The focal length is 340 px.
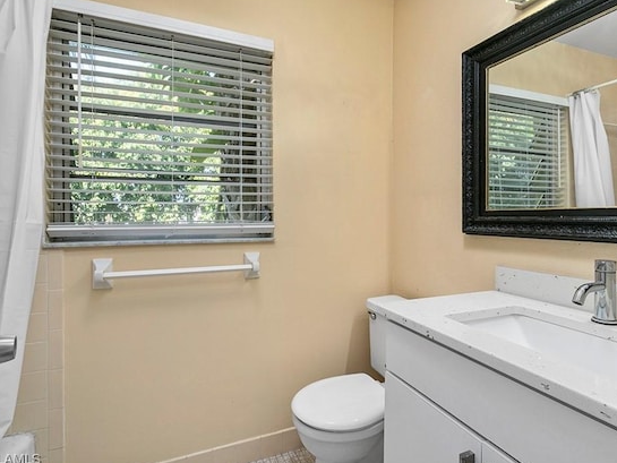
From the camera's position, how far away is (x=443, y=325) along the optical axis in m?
0.85

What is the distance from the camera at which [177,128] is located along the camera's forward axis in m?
1.49

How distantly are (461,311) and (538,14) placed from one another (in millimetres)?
998

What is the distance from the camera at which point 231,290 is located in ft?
5.16

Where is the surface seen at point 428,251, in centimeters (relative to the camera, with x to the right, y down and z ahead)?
(57, 10, 159)

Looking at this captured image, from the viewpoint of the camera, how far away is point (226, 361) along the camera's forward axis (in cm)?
157

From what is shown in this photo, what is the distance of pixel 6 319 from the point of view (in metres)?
1.06

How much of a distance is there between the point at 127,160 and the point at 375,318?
1.29 m

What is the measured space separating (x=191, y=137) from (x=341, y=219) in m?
0.80

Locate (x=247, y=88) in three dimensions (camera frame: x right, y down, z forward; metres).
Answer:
(-0.29, -0.67, 1.63)

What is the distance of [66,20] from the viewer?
1.34 metres

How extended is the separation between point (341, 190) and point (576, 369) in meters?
1.29

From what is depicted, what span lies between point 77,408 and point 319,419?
3.11 feet

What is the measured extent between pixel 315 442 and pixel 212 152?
125 cm

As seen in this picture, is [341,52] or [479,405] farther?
[341,52]

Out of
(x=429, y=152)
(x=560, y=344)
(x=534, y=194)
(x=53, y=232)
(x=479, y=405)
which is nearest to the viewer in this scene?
(x=479, y=405)

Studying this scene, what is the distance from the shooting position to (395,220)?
6.00 ft

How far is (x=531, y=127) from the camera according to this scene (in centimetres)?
114

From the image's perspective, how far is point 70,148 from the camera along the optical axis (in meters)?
1.35

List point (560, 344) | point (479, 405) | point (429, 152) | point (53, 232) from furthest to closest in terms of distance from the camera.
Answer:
point (429, 152) → point (53, 232) → point (560, 344) → point (479, 405)

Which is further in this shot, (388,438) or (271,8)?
(271,8)

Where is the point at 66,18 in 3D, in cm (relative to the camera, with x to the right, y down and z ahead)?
(-91, -80, 134)

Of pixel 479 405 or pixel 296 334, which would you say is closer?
pixel 479 405
